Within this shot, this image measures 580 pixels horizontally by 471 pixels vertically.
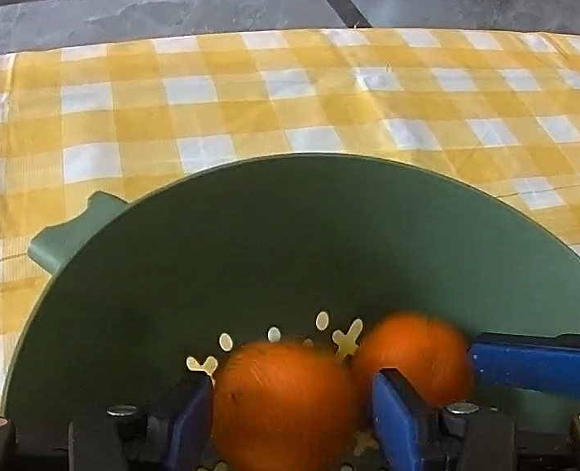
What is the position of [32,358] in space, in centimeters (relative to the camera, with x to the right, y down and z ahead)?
(-6.8, 3.3, 14.9)

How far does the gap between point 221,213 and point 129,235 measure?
1.39 inches

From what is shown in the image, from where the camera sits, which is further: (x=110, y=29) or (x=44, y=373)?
(x=110, y=29)

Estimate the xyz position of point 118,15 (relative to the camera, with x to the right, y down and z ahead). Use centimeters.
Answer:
(-35.9, -46.0, 117.8)

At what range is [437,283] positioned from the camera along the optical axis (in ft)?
0.769

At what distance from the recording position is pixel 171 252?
0.199 meters

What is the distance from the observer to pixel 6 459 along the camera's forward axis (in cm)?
8.3

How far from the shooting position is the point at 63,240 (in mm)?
170

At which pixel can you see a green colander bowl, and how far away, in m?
(295, 224), 0.222 m

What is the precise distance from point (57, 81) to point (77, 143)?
0.208 ft

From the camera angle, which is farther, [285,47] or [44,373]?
[285,47]

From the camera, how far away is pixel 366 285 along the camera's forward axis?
0.242m

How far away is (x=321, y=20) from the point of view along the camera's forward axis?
1.274m

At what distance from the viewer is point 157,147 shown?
1.055 feet

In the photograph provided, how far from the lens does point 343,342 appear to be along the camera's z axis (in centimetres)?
25.0

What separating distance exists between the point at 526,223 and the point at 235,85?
0.219 m

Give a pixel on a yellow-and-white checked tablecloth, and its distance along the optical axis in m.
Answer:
[376,102], 0.378 m

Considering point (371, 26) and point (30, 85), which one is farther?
point (371, 26)

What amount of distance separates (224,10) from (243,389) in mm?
1223
